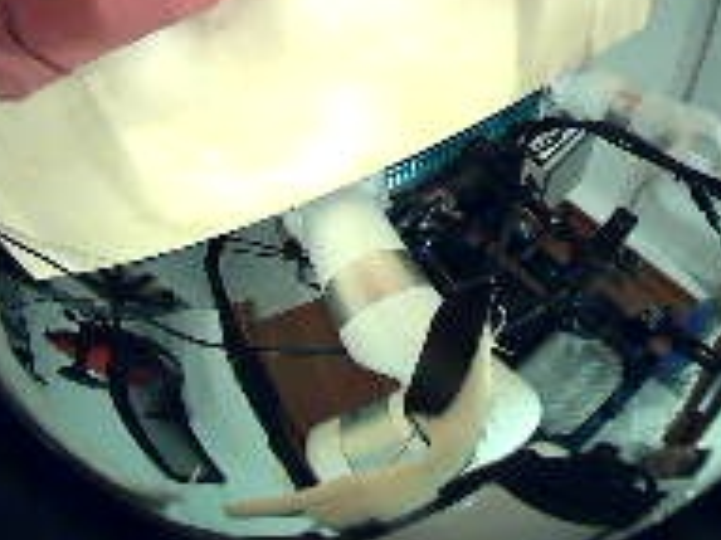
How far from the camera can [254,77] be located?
6.53 inches

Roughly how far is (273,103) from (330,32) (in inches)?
2.77

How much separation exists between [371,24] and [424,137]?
147 millimetres

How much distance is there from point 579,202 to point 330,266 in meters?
1.670

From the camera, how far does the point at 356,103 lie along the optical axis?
0.213 meters

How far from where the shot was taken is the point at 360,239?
28.7cm

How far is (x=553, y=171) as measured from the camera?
1044mm

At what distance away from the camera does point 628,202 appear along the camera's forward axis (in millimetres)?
1205

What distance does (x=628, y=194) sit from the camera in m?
1.181

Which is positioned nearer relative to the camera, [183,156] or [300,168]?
[183,156]

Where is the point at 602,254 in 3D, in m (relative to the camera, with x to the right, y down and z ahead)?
(0.265, 0.023, 0.290)

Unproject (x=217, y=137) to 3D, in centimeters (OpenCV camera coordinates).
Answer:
(-11.3, -8.5, 19.9)

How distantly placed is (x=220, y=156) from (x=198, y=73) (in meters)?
0.073

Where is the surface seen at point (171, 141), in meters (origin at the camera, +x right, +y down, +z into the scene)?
(-0.146, -0.073, 0.190)

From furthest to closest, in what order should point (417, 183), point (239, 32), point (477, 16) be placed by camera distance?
point (417, 183) > point (477, 16) > point (239, 32)

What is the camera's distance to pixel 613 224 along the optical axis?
0.948 feet

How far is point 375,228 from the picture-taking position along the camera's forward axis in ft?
0.975

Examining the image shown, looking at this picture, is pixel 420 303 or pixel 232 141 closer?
pixel 232 141

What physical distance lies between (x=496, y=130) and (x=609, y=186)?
1.381m

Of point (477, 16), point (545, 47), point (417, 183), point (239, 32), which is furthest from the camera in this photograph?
point (417, 183)

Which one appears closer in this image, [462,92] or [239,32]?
[239,32]

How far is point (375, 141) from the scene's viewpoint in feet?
0.848

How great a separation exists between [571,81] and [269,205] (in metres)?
0.483
